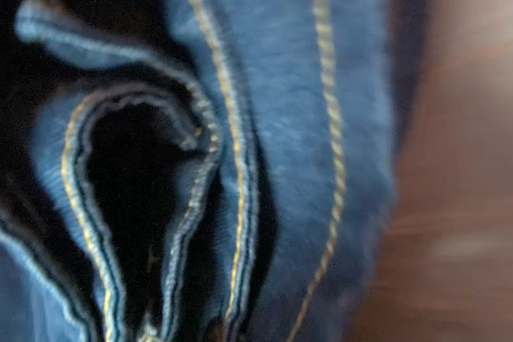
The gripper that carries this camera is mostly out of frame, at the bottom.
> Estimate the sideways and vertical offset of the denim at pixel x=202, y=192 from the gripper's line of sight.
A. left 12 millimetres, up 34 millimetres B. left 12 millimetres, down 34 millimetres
A
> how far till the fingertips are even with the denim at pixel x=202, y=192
18 millimetres
